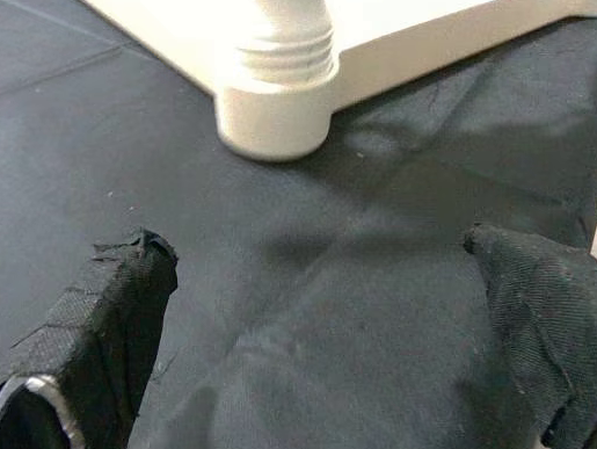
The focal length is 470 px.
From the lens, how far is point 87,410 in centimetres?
6.6

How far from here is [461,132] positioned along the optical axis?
0.758 ft

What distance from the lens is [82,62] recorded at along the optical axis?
0.273 m

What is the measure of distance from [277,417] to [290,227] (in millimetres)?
71

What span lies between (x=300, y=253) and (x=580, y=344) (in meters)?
0.106

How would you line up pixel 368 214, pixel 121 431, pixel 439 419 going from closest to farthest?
pixel 121 431 < pixel 439 419 < pixel 368 214

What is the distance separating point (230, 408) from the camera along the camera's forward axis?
0.408 feet

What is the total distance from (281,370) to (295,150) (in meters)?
0.103

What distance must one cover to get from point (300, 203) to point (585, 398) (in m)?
0.130

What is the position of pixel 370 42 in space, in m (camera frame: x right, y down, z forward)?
(0.035, -0.090, 0.229)

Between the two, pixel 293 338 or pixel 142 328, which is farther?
pixel 293 338

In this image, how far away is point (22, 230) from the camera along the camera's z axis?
168 millimetres

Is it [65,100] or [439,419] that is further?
[65,100]

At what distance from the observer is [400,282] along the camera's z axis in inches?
6.24

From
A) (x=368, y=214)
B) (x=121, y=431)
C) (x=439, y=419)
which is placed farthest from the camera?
(x=368, y=214)

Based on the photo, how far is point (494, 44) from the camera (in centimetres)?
31.4

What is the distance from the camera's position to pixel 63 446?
64 millimetres

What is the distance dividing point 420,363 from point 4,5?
0.380 metres

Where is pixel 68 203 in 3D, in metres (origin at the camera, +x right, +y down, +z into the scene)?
(-0.089, -0.008, 0.180)

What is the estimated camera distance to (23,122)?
0.222 meters

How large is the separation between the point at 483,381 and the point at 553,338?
67 mm

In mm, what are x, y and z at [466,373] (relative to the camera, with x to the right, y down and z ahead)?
(47, 42, 135)

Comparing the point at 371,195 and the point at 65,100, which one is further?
the point at 65,100
